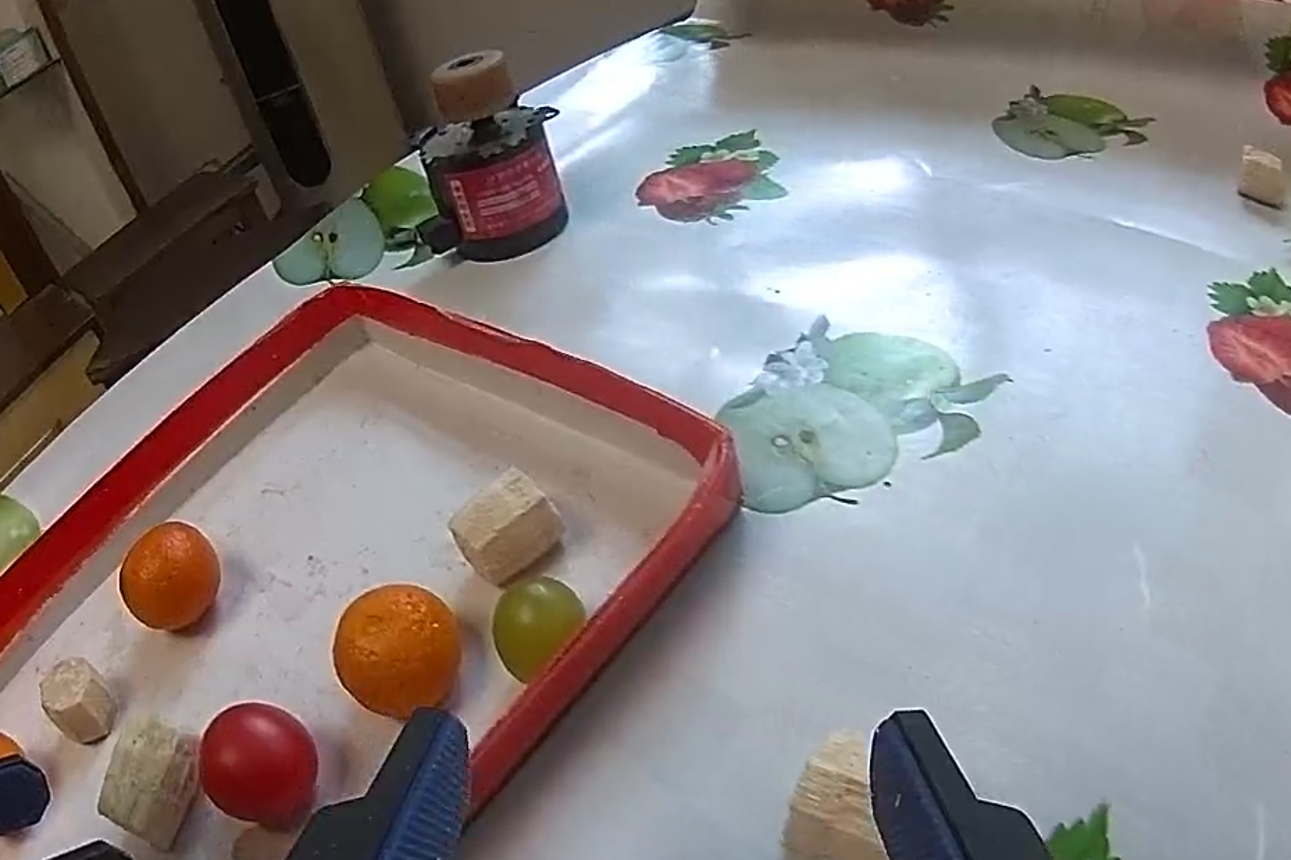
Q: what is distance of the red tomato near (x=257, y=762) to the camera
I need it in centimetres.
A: 19.0 cm
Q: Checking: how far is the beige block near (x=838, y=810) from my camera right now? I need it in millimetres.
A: 163 mm
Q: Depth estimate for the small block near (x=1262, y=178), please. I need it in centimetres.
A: 30.6 cm
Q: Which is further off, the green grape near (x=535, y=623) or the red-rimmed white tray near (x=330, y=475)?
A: the red-rimmed white tray
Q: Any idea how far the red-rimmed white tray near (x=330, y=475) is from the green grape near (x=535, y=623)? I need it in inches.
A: 5.0 in
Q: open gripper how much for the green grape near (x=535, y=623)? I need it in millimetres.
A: 25 mm
